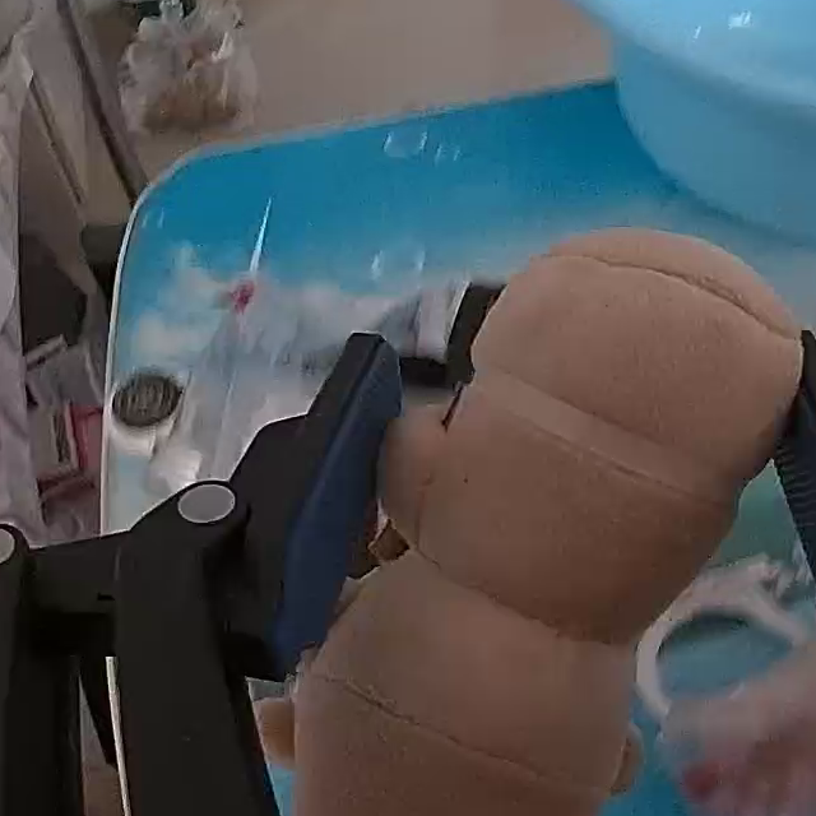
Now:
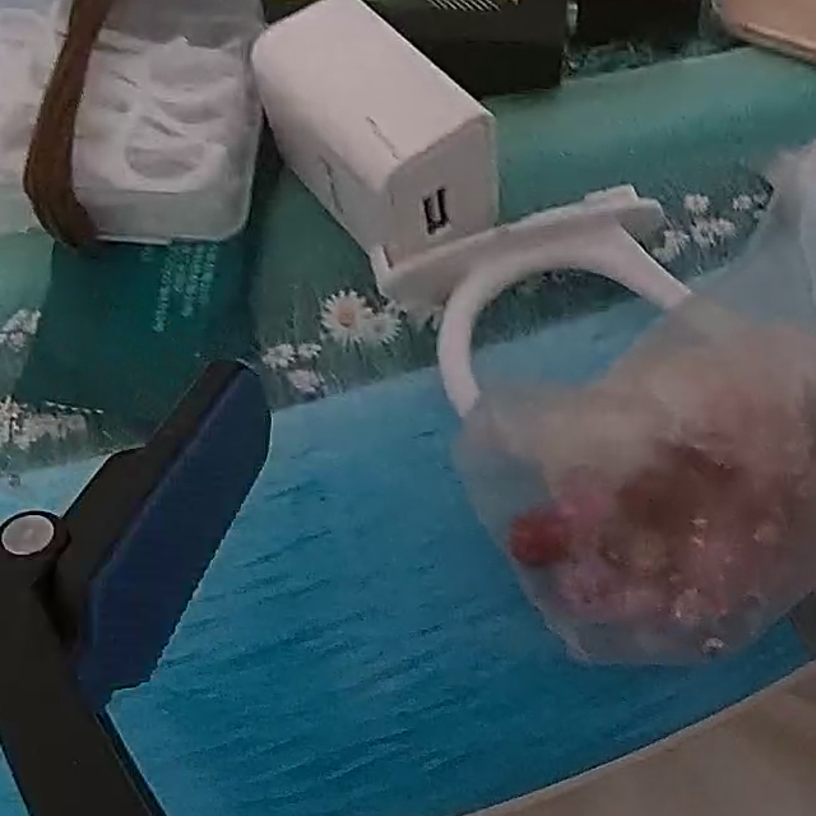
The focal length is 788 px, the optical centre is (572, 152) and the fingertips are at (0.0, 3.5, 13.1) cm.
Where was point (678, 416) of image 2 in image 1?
[785, 709]
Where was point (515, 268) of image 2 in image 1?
[685, 614]
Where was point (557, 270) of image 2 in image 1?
[713, 615]
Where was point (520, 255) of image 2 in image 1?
[689, 605]
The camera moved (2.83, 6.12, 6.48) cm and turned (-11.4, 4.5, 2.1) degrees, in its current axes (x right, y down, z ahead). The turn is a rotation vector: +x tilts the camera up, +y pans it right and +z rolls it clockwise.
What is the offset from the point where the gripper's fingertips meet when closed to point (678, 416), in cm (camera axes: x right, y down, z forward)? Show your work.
Match in image 1: (785, 709)
Lens distortion: too large to triangulate
Estimated depth ≈ 11.9 cm
Right of the camera ≈ 1.7 cm
Down from the camera ≈ 4.2 cm
From the fingertips = (right, down, depth) - fingertips = (1.7, 4.2, 11.9) - (0.0, 3.5, 13.1) = (1.7, 0.7, -1.2) cm
If I closed now, would that point be between the fingertips? yes
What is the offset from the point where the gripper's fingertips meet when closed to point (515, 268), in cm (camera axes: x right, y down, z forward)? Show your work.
Match in image 1: (685, 614)
Lens distortion: too large to triangulate
Estimated depth ≈ 13.6 cm
Right of the camera = (x - centre x) · depth / focal length = (515 - 572) · 13.6 / 788 = -1.0 cm
Down from the camera = (y - centre y) · depth / focal length = (268 - 152) · 13.6 / 788 = 2.0 cm
From the fingertips = (right, down, depth) - fingertips = (-1.0, 2.0, 13.6) - (0.0, 3.5, 13.1) = (-1.0, -1.5, 0.5) cm
If I closed now, would that point be between the fingertips? maybe
